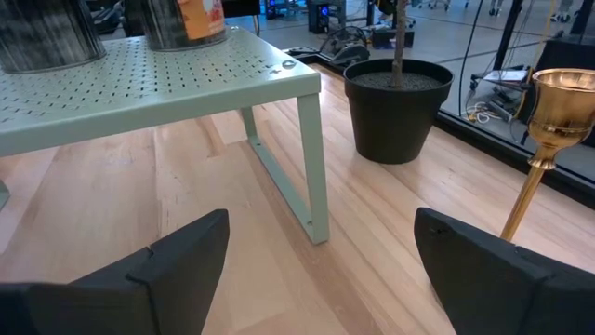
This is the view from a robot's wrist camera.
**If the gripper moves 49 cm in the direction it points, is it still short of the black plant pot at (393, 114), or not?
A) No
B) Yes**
A

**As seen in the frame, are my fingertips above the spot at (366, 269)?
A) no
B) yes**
B

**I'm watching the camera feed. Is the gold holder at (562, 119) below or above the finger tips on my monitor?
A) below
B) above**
B

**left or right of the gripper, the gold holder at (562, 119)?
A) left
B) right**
B

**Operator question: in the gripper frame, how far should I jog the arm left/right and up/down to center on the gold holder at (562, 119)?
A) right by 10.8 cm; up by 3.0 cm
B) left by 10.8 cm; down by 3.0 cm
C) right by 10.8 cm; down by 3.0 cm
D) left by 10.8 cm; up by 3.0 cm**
A

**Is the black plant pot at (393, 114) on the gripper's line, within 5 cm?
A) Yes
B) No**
B

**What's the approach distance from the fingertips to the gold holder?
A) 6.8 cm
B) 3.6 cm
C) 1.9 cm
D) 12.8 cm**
B

